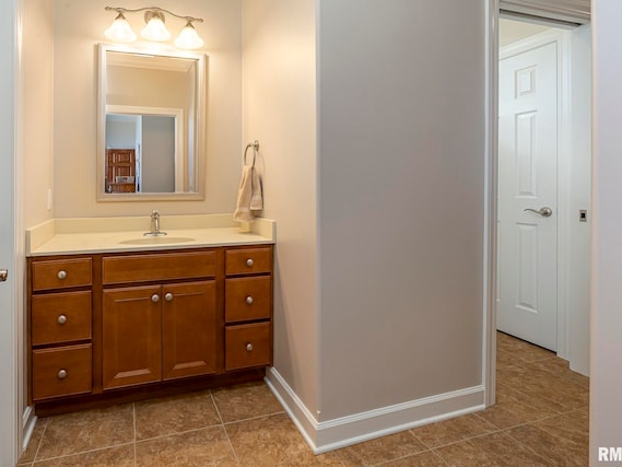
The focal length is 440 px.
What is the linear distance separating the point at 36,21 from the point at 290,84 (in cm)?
124

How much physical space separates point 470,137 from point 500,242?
1.60 meters

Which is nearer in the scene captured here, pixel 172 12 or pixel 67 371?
pixel 67 371

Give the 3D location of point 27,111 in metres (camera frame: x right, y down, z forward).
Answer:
(-1.23, -0.53, 1.90)

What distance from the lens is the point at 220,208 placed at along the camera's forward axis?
9.66 feet

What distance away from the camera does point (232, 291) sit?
2371 mm

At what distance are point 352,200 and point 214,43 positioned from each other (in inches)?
66.2

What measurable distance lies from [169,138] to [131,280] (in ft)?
3.41

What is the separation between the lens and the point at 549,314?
3024mm

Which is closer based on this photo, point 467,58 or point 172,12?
point 467,58

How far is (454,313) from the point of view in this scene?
2131mm

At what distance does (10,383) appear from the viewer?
1686mm

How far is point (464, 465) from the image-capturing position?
1755 millimetres

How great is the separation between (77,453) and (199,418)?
531 millimetres

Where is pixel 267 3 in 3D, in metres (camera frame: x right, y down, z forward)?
(-0.24, -1.27, 2.42)

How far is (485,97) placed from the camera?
2.14m

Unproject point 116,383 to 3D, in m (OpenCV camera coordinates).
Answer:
(-0.96, 0.74, 2.16)

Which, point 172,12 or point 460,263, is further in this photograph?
point 172,12

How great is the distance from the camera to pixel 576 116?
2.75 metres

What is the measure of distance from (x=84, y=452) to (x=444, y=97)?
2.22 metres

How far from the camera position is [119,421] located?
6.88 feet
